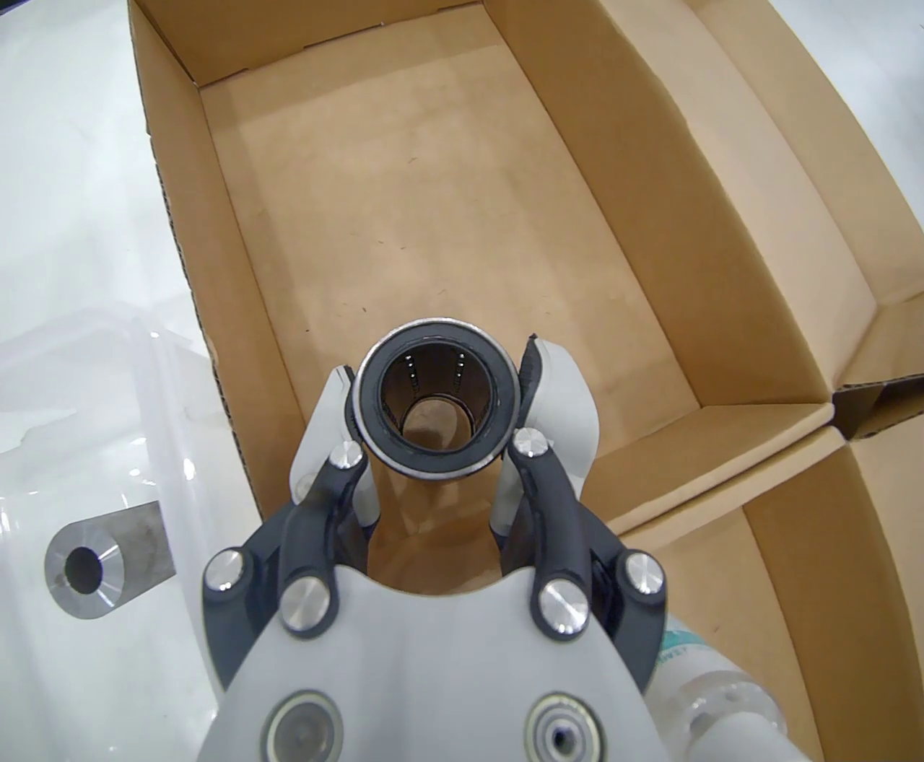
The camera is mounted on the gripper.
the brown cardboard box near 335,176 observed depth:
20.1 cm.
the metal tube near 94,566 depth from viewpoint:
12.4 cm.
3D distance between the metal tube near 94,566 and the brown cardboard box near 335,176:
21.7 cm.
